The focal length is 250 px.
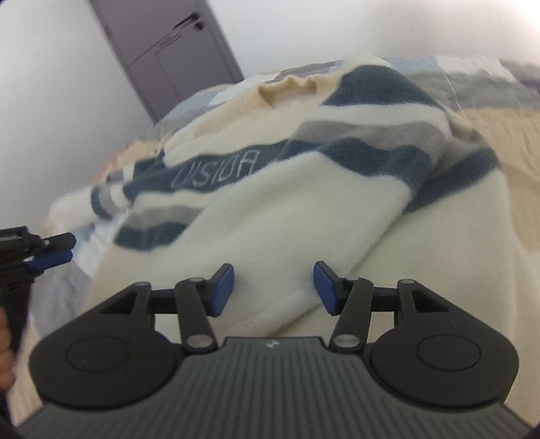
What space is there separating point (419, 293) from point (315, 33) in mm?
1167

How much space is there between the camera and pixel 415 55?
0.797 meters

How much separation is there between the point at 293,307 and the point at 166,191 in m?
0.259

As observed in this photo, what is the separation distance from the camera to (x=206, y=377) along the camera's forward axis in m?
0.043

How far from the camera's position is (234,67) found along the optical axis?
3.904 feet

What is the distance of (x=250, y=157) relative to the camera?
1.093 feet

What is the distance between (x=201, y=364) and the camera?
4.7cm

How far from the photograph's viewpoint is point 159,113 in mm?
1654

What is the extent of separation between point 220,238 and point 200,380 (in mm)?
142

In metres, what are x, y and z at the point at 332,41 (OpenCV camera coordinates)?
(0.260, -0.733, 0.914)

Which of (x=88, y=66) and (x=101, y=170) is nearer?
(x=101, y=170)

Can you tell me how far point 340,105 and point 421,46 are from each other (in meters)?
0.914

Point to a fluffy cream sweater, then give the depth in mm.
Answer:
(270,216), 190 mm

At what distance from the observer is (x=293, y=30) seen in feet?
3.072

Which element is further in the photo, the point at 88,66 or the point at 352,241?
the point at 88,66

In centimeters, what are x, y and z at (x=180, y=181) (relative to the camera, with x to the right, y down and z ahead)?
(-13.4, -3.6, 34.0)

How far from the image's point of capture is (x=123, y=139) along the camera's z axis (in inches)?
60.31

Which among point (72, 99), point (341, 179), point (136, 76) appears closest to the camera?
point (341, 179)
